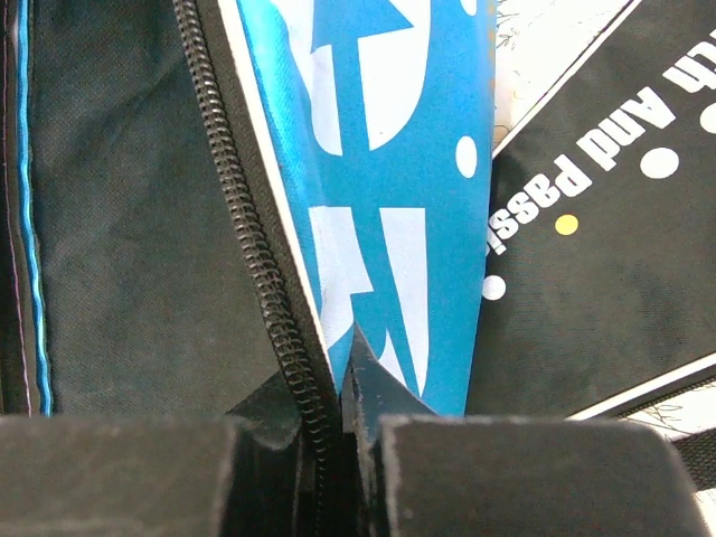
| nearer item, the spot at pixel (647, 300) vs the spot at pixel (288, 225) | the spot at pixel (288, 225) |
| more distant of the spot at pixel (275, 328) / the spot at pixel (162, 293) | the spot at pixel (162, 293) |
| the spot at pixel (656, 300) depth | 19.2 cm |
